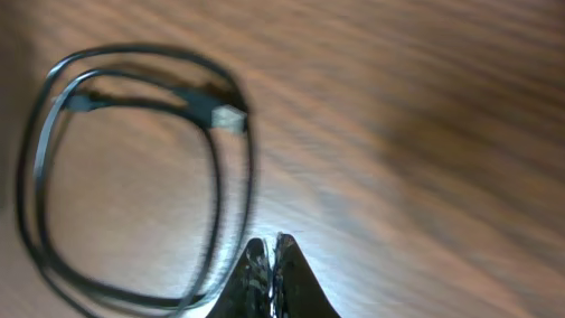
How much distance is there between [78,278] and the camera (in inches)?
8.26

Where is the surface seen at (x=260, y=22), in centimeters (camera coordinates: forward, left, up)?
(18.5, 1.2, 7.1)

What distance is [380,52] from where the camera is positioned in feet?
0.561

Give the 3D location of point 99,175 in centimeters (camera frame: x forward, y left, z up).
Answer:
(20.7, 10.8, -1.0)

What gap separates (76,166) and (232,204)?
103mm

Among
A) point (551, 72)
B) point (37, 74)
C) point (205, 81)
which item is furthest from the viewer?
point (37, 74)

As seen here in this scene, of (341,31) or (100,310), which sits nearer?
(341,31)

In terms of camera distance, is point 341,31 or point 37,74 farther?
point 37,74

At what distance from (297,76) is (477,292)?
12.5 cm

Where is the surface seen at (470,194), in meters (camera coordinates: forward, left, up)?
(0.161, -0.081, -0.015)

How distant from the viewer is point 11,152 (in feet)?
0.736

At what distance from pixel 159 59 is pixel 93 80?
0.152ft

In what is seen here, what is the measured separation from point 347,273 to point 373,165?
0.052 m

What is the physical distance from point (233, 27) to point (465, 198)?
13.9 centimetres

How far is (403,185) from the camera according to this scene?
16.8 cm

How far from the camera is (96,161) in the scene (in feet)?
0.682

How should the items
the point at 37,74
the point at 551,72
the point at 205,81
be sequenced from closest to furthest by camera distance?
the point at 551,72, the point at 205,81, the point at 37,74

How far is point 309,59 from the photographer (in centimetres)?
17.9

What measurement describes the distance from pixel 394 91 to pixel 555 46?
2.58 inches

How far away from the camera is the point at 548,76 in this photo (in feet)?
0.509

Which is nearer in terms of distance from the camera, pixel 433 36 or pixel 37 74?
pixel 433 36

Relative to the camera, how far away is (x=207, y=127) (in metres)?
0.192

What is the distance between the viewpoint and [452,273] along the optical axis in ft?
0.533
